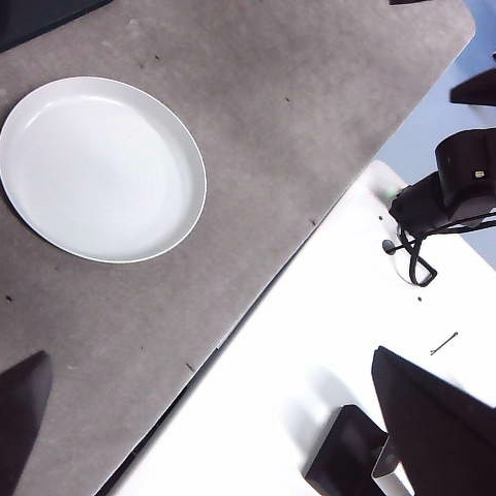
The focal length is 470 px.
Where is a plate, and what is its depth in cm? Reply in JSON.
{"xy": [103, 171], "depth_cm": 43.7}
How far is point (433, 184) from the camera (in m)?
0.515
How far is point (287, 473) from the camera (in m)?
0.414
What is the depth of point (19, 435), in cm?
10.5
